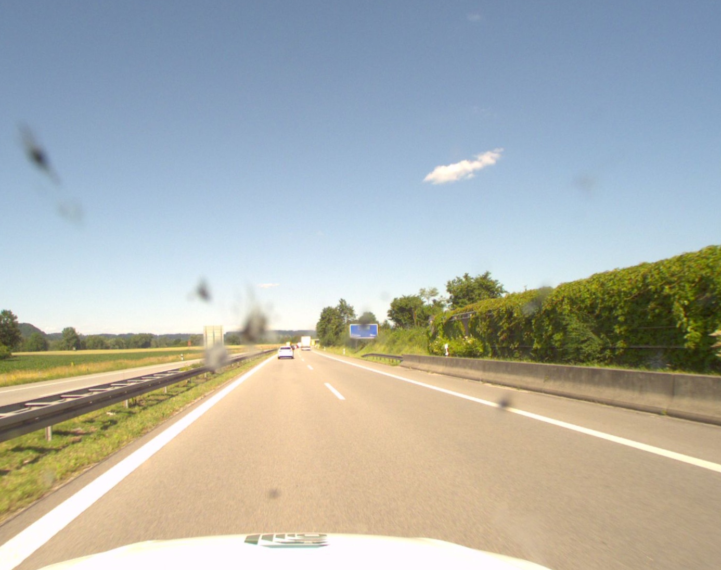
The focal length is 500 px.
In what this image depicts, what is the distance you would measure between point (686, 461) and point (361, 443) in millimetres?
4076

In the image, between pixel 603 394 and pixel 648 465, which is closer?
pixel 648 465

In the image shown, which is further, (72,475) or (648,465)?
(648,465)

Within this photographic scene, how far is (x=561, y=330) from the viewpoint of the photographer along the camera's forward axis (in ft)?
62.1

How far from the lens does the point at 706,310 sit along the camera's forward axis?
43.0ft

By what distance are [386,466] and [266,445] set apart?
6.84ft

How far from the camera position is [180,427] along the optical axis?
8803 mm

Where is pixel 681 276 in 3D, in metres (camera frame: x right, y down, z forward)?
(7.44, -0.11, 13.51)

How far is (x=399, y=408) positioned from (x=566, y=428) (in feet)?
12.1

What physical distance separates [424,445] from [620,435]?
3.43 metres

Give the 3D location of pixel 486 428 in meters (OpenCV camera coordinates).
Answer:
(2.14, 2.52, 9.12)

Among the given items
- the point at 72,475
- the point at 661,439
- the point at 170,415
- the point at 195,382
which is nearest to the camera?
the point at 72,475

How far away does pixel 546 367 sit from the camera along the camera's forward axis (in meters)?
16.7

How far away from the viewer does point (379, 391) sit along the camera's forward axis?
1621cm

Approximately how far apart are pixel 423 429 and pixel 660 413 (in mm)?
5742

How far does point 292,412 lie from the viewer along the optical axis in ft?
36.1

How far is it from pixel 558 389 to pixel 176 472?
12.7 metres

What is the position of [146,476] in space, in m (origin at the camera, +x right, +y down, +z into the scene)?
(-2.46, 2.16, 5.30)

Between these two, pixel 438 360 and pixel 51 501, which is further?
pixel 438 360

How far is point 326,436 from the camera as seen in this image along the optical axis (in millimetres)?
8109

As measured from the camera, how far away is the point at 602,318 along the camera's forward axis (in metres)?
16.9

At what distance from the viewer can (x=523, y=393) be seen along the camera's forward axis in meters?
16.1

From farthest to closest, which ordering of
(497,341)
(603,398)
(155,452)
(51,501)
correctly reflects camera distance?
(497,341) > (603,398) > (155,452) > (51,501)
